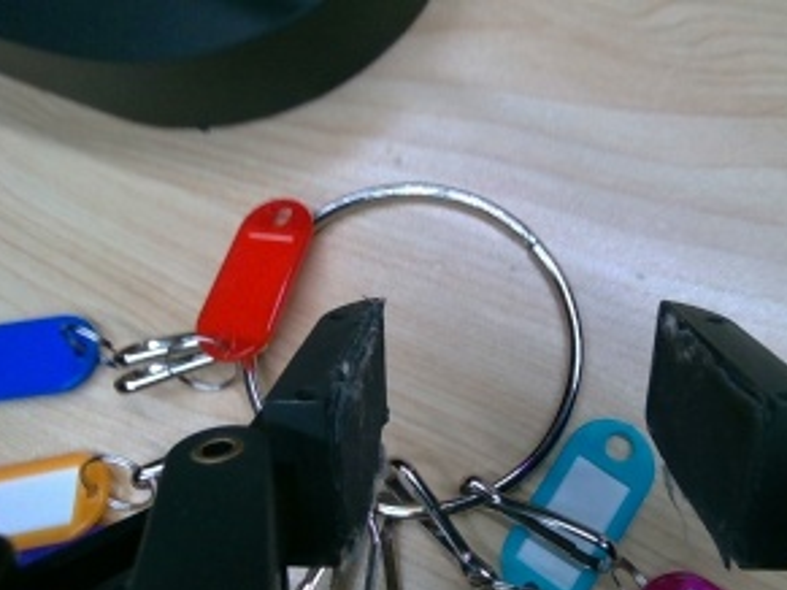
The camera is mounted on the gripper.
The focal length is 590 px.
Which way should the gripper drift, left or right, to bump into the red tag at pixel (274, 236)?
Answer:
left
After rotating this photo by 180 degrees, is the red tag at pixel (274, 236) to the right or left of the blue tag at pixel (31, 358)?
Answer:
left
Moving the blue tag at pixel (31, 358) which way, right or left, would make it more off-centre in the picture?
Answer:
left
